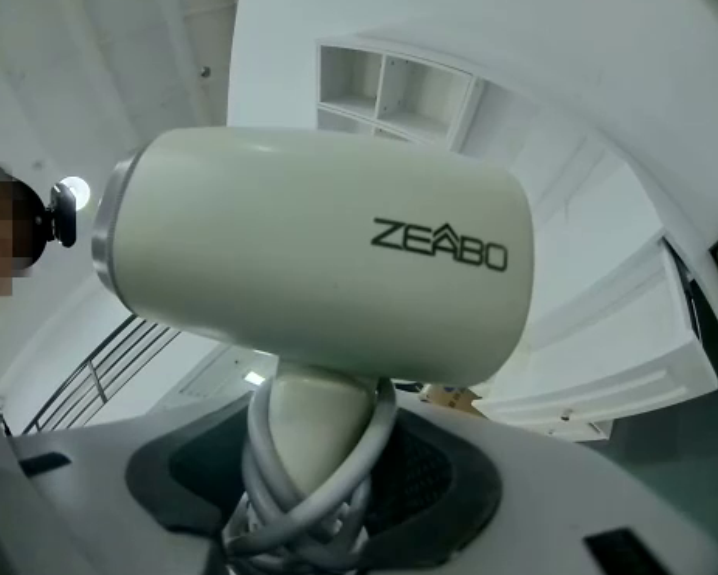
Depth-wise, of the spot at (144, 117) and the cream hair dryer located at (318, 259), the nearer is the cream hair dryer located at (318, 259).
The spot at (442, 366) is at a depth of 8.1 cm.
The spot at (151, 388) has a depth from the camera of 191.1 cm.
From where the picture was taken, the spot at (352, 183) is about 6.5 cm away.
The range from the camera to the spot at (369, 141) is 7.2 cm.
From where the picture was taken, the spot at (241, 107) is about 145.9 cm away.
